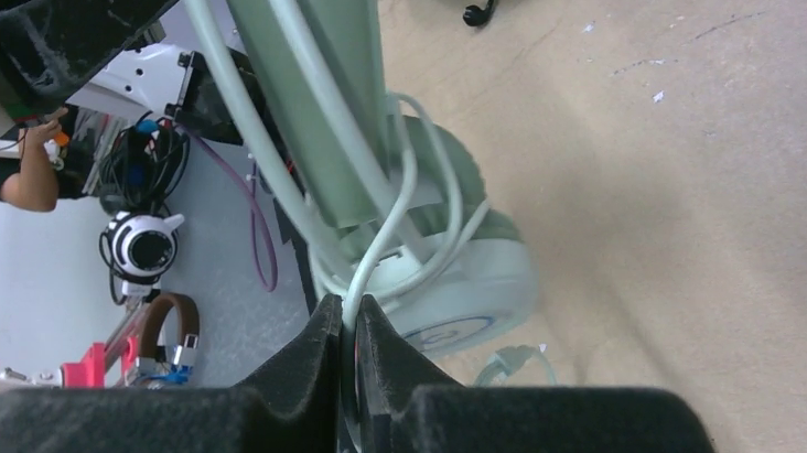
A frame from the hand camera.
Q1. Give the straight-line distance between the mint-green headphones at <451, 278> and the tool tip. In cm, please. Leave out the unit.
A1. 4.2

